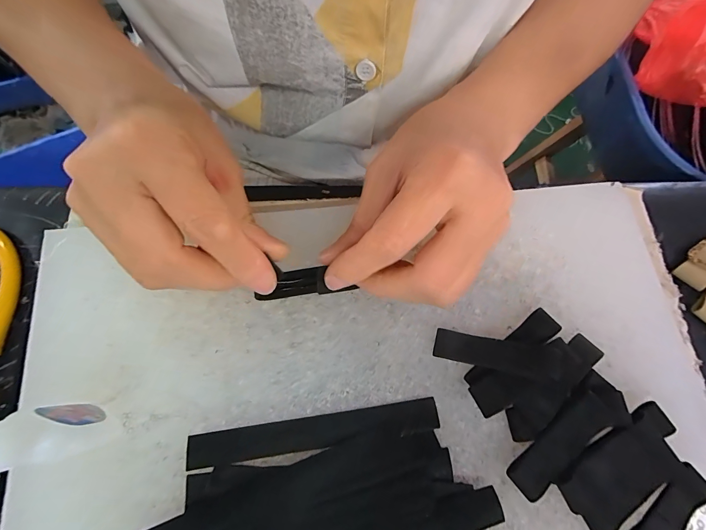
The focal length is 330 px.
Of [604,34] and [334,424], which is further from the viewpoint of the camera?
[604,34]

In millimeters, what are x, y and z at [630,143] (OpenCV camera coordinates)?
(324, -142, 382)

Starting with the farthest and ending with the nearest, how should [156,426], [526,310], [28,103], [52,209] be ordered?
[28,103] > [52,209] > [526,310] > [156,426]

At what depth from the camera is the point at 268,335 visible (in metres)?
0.177

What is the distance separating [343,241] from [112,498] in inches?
6.35

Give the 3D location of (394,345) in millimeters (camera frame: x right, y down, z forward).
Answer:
(23, 44, 180)

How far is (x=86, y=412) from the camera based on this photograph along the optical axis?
0.487 feet

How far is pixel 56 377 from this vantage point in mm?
165

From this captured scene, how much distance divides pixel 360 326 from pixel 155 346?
0.358 feet

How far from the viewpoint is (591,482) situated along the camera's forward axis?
0.505 feet

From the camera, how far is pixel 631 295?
198 mm

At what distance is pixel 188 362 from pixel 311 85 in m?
0.183

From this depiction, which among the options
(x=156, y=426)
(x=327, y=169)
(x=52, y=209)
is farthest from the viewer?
(x=327, y=169)

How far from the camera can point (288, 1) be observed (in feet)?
0.565

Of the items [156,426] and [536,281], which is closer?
[156,426]

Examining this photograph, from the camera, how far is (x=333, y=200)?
22.5 centimetres

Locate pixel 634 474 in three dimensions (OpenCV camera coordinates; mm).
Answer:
(137, 102, 159)

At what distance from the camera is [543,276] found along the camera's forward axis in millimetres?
196

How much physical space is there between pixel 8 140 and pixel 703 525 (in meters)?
1.715

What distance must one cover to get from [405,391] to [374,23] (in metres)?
0.201

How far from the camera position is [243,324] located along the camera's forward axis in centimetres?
17.8

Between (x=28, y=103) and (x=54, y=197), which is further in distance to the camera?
(x=28, y=103)

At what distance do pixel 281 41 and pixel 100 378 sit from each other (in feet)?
0.676
